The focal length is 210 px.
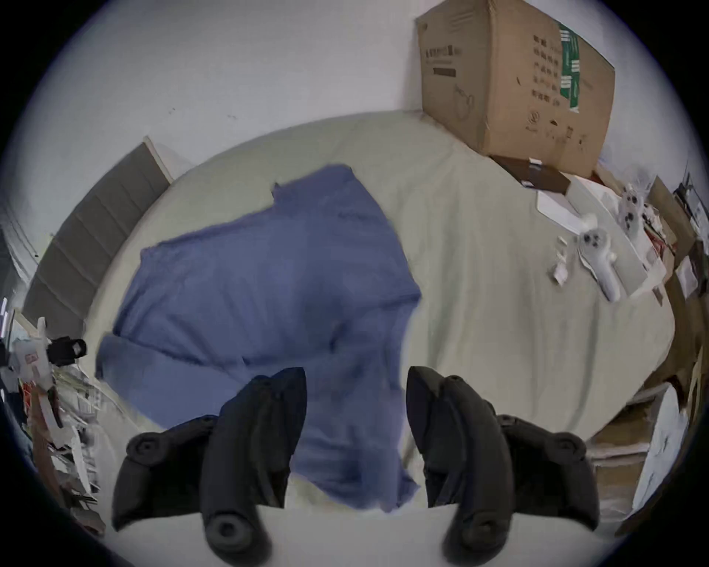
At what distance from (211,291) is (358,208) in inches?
10.19

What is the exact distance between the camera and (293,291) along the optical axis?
24.6 cm

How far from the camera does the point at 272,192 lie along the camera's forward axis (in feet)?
1.298

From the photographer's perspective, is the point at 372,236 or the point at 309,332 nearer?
the point at 309,332

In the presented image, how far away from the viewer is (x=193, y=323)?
9.37 inches

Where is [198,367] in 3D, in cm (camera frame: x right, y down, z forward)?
(-19.7, 10.5, 20.4)

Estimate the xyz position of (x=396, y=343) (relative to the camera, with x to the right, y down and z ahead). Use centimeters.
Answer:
(4.0, 5.7, 19.4)

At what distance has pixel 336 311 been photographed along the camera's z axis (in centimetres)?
22.3

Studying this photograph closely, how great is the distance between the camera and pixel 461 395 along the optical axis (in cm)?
6.7

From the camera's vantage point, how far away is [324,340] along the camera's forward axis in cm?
20.8

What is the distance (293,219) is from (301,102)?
33.29 inches

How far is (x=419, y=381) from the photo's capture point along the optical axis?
0.094 metres

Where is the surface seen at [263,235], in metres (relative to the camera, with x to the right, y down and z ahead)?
(-0.148, -0.079, 0.315)

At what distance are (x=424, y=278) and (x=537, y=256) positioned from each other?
183 millimetres

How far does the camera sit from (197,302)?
25.9cm

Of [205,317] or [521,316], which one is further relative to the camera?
[205,317]

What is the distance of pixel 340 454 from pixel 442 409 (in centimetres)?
13.0

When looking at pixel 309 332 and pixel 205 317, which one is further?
pixel 205 317

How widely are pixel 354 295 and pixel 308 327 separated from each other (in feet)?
0.202

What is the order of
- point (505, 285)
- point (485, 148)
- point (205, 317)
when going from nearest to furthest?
point (505, 285)
point (205, 317)
point (485, 148)

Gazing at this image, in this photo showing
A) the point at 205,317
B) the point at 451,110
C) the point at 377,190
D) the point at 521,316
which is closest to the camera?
the point at 521,316

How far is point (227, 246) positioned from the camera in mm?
311

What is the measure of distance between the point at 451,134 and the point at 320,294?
64.3 cm
